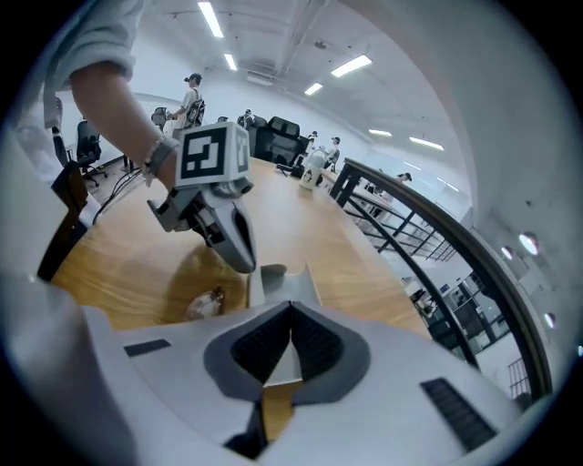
Prompt: Tell me how much more distant the spot at pixel [270, 136] is than the spot at pixel [375, 256].
Response: approx. 0.803 metres

Prompt: Is the spot at pixel [204, 143] out past 0.24 metres from the camera? Answer yes or no.
Response: no

Prompt: how far is the spot at pixel [375, 256] from the spot at pixel [270, 136] in real life
Response: approx. 1.458 metres

Prompt: Depth ordering question: the spot at pixel [212, 312] in front of the spot at pixel [180, 167] relative to the camera? Answer yes or no.
Response: no

Prompt: Estimate the camera's range to the spot at pixel [312, 255].
Response: approx. 0.322 metres

